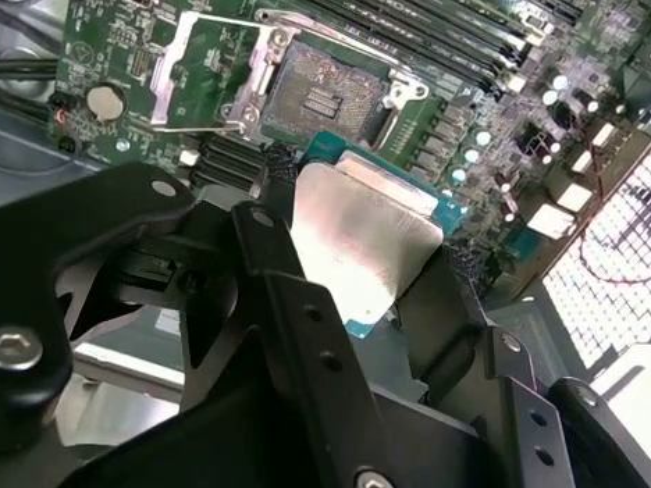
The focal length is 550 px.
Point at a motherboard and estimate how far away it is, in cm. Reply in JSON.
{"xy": [463, 56], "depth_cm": 29.5}
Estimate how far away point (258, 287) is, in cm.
9.0
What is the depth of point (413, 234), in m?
0.148
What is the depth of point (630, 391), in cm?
25.4
